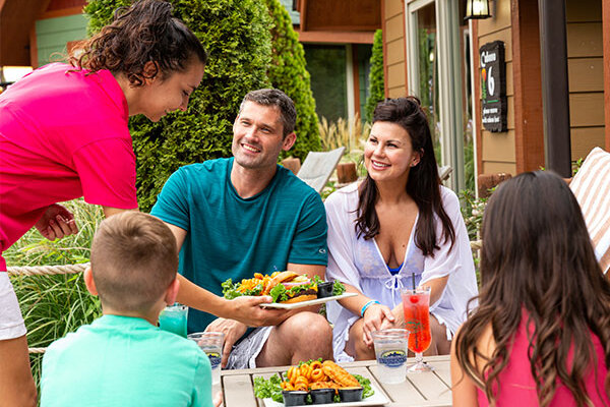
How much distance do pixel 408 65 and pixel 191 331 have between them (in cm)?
618

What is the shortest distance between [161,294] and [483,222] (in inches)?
30.5

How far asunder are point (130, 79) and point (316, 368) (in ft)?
3.56

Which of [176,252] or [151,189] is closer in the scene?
[176,252]

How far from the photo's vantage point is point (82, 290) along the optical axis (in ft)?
12.9

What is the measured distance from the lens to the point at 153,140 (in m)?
4.99

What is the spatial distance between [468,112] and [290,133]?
437 cm

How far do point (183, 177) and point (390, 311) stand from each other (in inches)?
42.8

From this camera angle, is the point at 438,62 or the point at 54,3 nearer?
the point at 438,62

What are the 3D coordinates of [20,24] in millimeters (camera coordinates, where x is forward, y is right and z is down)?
(13852, -5415, -3400)

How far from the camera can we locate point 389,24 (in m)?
9.41

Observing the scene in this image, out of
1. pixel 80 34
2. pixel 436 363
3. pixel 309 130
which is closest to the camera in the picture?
pixel 436 363

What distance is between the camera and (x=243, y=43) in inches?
203

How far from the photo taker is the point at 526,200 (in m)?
1.61

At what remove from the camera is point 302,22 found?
11.3 metres

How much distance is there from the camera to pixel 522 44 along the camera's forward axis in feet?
19.5

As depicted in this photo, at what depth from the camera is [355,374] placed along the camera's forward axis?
229cm

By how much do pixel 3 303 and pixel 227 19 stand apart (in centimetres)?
333

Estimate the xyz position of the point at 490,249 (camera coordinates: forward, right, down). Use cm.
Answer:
(167, 43, 11)

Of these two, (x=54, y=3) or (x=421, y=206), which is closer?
(x=421, y=206)

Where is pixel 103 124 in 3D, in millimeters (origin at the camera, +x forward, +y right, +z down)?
(2154, -598, -234)

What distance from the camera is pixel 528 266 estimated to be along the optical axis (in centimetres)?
162

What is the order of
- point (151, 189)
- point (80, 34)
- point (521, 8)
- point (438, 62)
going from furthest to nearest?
point (80, 34) → point (438, 62) → point (521, 8) → point (151, 189)
